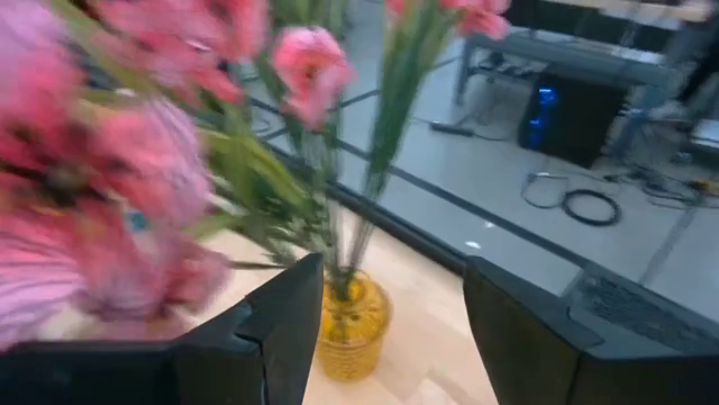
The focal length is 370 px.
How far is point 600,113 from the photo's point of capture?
6.581 ft

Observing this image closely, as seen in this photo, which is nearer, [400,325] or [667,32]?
[400,325]

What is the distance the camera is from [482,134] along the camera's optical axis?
2.462 m

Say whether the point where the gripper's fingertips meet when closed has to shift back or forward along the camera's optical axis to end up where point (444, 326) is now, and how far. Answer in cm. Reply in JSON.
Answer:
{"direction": "forward", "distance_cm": 26.6}

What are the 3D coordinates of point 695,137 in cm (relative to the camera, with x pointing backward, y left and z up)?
(-223.8, -208.0, 41.4)

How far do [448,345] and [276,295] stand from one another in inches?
12.83

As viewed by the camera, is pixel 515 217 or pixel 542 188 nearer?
pixel 515 217

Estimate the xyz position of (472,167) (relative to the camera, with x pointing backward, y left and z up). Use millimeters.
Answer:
(-2206, -674, 227)

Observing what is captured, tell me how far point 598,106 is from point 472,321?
2363 millimetres

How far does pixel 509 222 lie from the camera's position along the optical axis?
1847mm

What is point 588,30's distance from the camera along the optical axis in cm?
233.2

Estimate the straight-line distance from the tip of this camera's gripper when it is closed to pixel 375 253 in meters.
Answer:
0.345

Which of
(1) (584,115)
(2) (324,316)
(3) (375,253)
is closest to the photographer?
(2) (324,316)

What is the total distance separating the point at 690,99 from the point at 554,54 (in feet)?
3.492

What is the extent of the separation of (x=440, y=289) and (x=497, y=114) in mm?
2532

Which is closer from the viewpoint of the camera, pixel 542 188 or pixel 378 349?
pixel 378 349

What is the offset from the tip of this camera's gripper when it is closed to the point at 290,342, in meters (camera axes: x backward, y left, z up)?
(0.038, 0.024, -0.009)

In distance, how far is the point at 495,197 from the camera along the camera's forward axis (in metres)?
1.995

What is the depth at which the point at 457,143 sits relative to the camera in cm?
241.8

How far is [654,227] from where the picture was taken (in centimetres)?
184.5

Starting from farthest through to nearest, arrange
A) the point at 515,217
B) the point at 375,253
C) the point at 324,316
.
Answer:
the point at 515,217, the point at 375,253, the point at 324,316

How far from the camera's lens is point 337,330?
0.939ft

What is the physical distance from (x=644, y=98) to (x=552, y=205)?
2.737ft

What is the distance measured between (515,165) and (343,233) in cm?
202.0

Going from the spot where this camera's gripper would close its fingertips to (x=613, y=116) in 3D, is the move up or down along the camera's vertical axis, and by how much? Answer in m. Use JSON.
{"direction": "up", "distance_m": 0.502}

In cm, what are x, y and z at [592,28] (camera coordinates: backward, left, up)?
(-231.5, -148.8, 113.0)

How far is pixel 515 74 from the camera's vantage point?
259.1 cm
